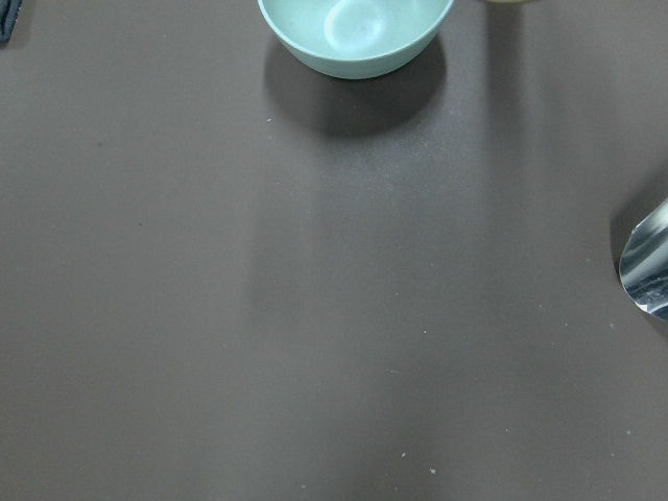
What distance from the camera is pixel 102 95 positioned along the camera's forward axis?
0.38m

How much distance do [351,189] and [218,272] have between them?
10.9 cm

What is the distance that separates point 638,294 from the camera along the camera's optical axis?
29.8 cm

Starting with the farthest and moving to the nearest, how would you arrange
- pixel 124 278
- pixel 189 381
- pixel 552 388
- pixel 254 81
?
pixel 254 81 > pixel 124 278 > pixel 189 381 > pixel 552 388

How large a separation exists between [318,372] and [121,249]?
0.17m

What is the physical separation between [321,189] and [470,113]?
0.12 meters

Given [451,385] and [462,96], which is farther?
[462,96]

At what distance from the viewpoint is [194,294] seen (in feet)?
1.09

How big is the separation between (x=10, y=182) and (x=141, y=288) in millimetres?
141

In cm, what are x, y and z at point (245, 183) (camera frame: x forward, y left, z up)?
(34.9, 6.5, 4.8)

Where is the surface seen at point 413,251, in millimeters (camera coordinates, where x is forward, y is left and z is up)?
(325, -53, -1)

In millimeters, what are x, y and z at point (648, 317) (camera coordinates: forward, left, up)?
(300, -195, -43)

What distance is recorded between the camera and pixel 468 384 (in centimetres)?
30.1

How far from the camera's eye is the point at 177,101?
0.37 metres

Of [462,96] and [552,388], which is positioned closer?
[552,388]

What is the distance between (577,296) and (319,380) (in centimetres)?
17.3

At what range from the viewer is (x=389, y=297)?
31.9cm

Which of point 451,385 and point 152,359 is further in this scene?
point 152,359

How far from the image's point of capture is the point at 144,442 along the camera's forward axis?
313 mm

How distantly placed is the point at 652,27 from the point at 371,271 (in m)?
0.27

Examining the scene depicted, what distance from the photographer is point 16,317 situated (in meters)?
0.34

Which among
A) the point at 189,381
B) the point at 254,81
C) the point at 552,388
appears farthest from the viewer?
the point at 254,81

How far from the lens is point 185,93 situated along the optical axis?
0.37 m
